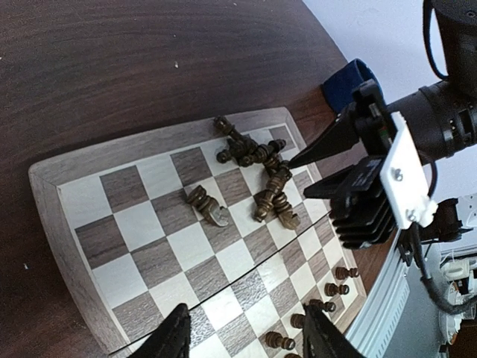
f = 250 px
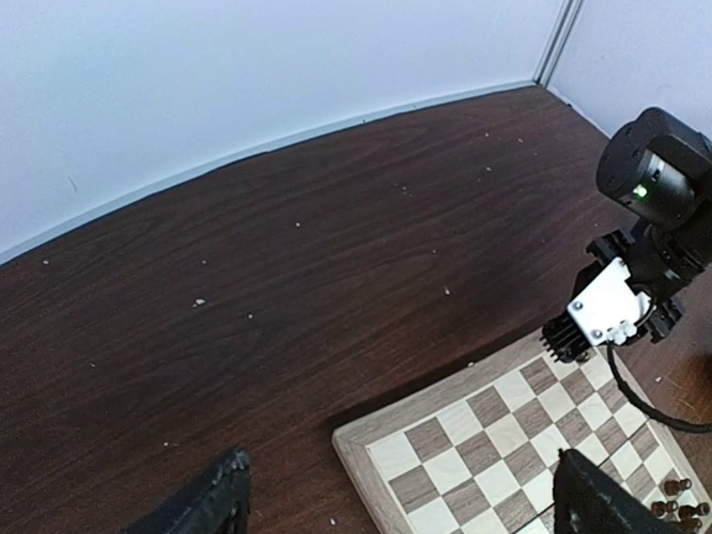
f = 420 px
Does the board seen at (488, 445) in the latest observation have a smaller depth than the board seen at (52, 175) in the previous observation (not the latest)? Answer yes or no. no
